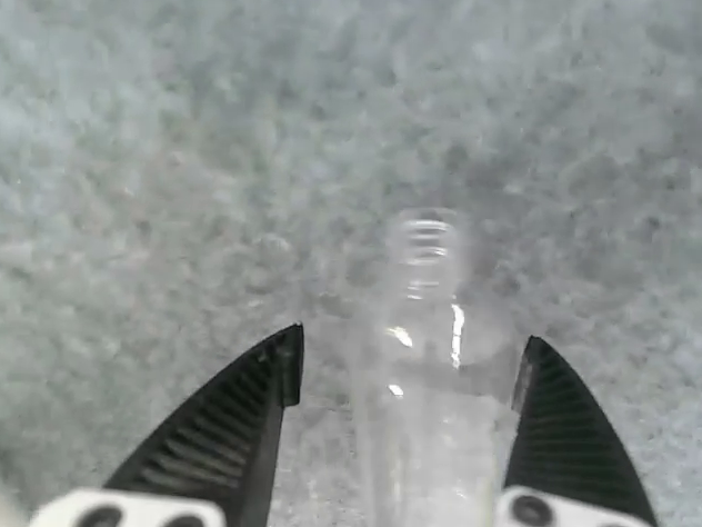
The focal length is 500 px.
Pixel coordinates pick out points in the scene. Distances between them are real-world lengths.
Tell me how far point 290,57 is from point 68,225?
0.266 ft

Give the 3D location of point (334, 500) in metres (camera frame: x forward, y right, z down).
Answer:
(0.189, -0.006, 0.089)

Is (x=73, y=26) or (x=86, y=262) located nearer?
(x=73, y=26)

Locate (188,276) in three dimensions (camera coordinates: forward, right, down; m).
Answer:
(0.151, -0.049, 0.004)

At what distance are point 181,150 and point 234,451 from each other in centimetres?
8.2

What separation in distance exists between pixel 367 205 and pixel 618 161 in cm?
6.5

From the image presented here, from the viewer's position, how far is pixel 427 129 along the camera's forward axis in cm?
12.7

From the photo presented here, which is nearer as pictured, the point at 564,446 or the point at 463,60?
the point at 564,446

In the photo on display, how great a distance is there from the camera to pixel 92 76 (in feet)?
0.422

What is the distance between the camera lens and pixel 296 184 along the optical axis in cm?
13.6

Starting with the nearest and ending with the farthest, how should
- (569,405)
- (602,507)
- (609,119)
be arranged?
(602,507) → (569,405) → (609,119)

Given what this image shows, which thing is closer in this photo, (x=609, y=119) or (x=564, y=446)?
(x=564, y=446)

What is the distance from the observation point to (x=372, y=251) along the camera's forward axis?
0.468ft

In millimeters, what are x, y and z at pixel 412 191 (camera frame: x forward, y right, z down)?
(134, 17, -19)

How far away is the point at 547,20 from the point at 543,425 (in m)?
0.089

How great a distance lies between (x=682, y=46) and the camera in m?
0.115

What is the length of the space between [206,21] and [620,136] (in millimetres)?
105

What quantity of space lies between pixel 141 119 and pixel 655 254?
0.466 ft

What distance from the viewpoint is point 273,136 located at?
5.15 inches

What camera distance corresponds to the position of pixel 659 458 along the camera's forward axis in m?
0.167

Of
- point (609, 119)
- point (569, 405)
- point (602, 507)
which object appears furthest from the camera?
point (609, 119)

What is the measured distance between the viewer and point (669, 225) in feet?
0.434

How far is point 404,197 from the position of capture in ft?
0.443
